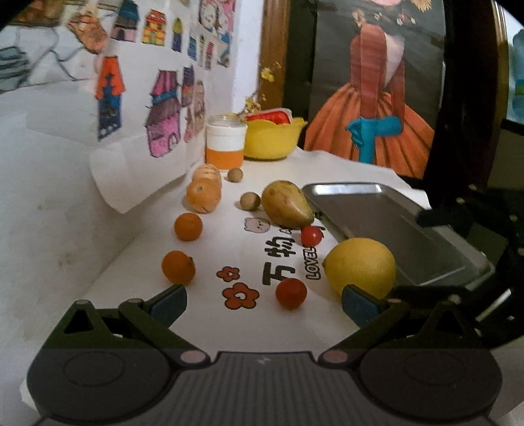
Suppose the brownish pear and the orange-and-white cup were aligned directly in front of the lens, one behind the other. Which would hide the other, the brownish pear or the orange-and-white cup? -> the brownish pear
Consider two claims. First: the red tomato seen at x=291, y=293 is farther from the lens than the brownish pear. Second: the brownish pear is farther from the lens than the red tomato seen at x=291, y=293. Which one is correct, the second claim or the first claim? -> the second claim
